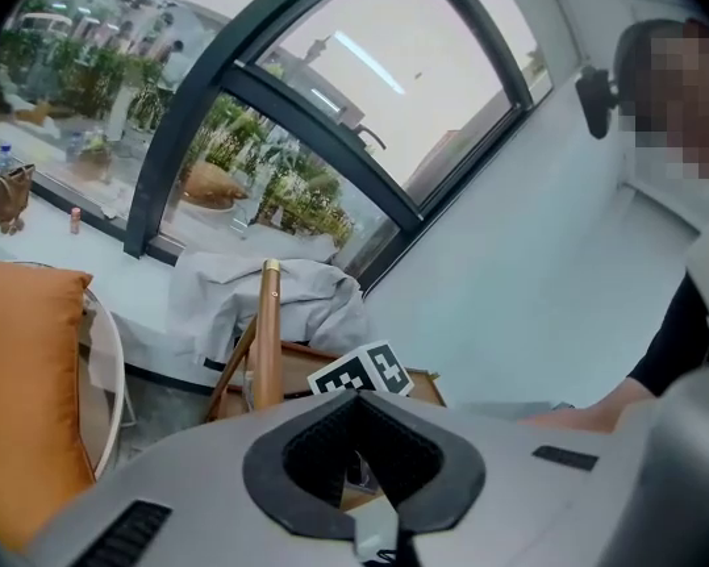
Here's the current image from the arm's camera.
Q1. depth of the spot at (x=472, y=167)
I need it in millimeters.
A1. around 704 mm

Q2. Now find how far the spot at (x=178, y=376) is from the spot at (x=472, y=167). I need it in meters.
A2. around 1.410 m

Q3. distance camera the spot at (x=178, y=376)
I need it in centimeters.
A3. around 53.1 cm

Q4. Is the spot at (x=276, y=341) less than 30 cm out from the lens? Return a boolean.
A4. true

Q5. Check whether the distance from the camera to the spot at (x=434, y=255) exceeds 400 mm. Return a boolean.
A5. true

